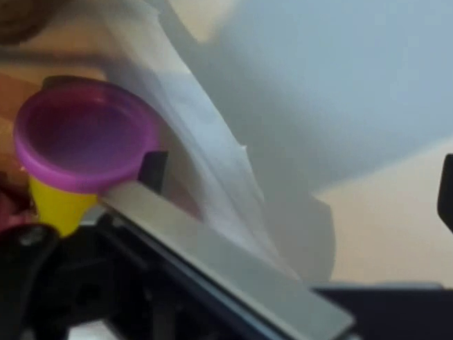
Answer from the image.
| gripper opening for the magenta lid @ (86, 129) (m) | 0.049 |
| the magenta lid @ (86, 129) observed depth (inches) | 7.2 |
